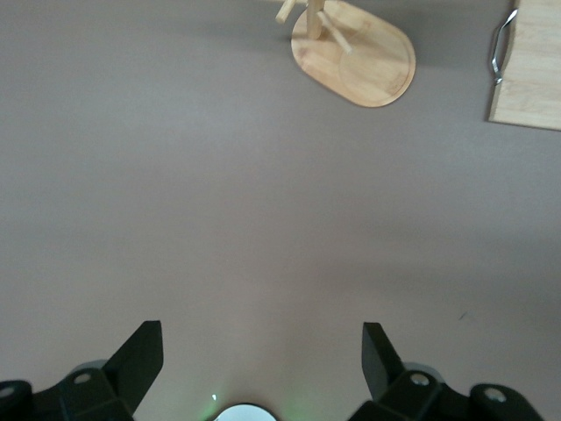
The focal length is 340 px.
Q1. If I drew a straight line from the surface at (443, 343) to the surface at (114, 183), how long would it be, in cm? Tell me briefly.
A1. Just about 70.4 cm.

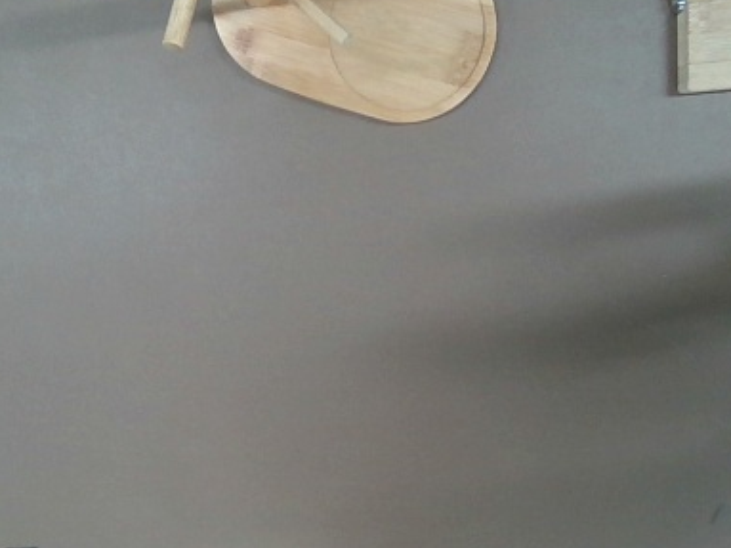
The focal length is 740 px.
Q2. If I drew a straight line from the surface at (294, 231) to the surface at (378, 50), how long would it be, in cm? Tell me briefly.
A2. Just about 15.4 cm.

